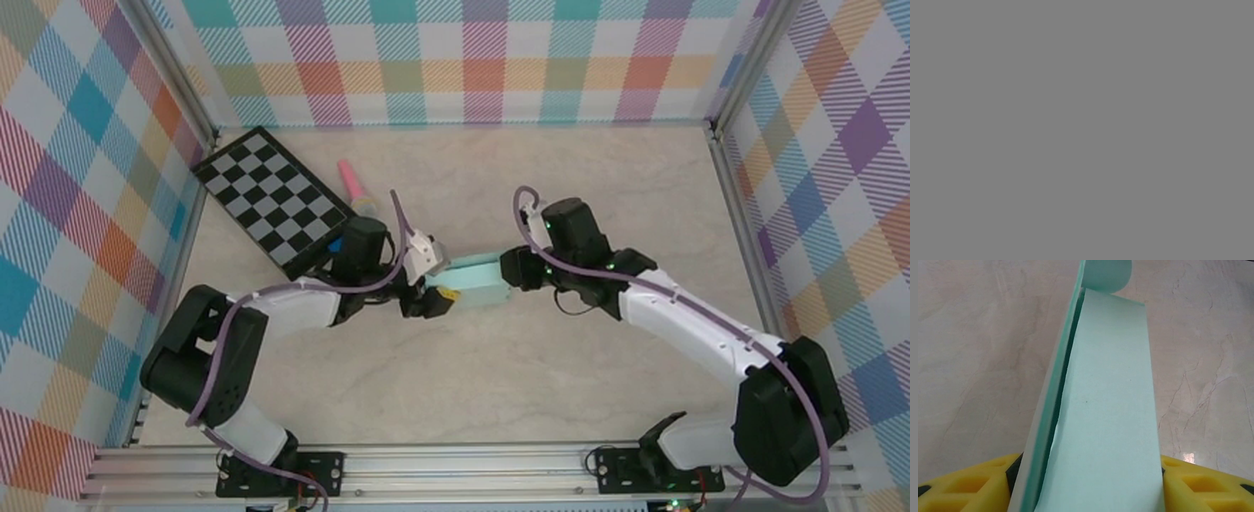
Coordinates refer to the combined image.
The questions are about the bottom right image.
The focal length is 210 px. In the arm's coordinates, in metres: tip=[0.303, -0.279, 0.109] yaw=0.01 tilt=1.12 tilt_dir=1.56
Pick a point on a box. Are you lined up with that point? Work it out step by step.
Box: at (1102, 418)
Where the gripper would land if lowered vertically: (1084, 464)
Offset right in the image ≈ 0.004 m
Offset up in the image ≈ 0.005 m
Image right, in the arm's axes = (cos(yaw), sin(yaw)) = (cos(0.01), sin(0.01)) = (1.000, 0.010)
Image up, in the arm's axes = (-sin(yaw), cos(yaw)) = (-0.010, 1.000)
Move = offset right × image right + offset up × image up = 0.004 × (1.000, 0.010) + 0.005 × (-0.010, 1.000) = (0.004, 0.005) m
New position = tip + move = (0.303, -0.279) + (0.004, 0.005) = (0.307, -0.274) m
Distance to move = √(0.004² + 0.005²) = 0.006 m
Lined up (within 0.02 m)? 0.006 < 0.02, so yes
